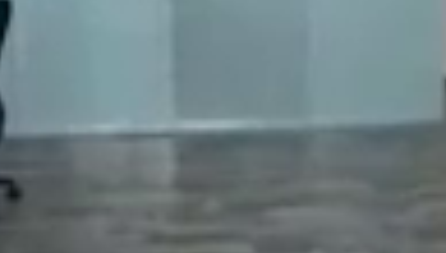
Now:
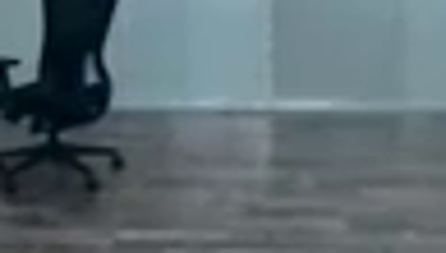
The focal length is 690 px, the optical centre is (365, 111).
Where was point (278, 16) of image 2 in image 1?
[178, 35]
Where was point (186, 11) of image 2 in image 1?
[83, 32]
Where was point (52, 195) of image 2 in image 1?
out of view
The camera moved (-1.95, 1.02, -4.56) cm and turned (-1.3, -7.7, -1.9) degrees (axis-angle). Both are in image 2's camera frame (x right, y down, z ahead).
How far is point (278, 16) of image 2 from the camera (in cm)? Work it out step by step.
Match in image 1: (178, 35)
Lens distortion: small
With the camera's turn undone = (178, 35) rotated by (1.3, 7.7, 1.9) degrees = (277, 17)
Shift in x = 277 - 278 = -1 px, too small to triangulate
Depth: about 458.8 cm
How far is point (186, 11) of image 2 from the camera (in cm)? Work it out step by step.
Match in image 1: (83, 32)
Lens distortion: too large to triangulate
Depth: about 448.7 cm
